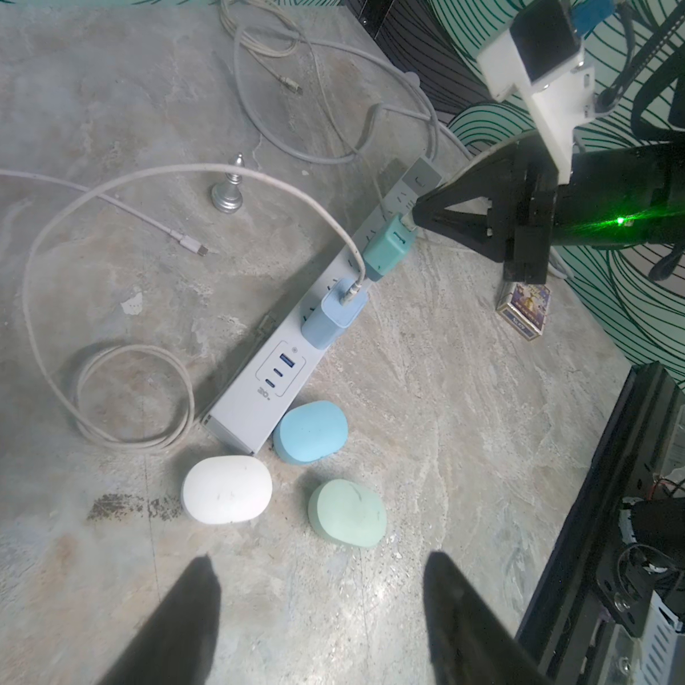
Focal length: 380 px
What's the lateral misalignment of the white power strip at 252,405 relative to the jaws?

The horizontal offset in the image from the tool tip to the white power strip at 252,405 is 4.8 centimeters left.

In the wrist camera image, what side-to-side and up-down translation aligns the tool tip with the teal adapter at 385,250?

The lateral and vertical move bringing the gripper in line with the teal adapter at 385,250 is 5.6 centimeters right and 1.0 centimeters up.

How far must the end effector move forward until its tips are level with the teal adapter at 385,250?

The approach-axis offset between the TCP and the teal adapter at 385,250 is 26.4 centimeters.

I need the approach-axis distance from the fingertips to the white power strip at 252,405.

Looking down the gripper's axis, the fingertips are behind the white power strip at 252,405 by 16.6 centimeters.

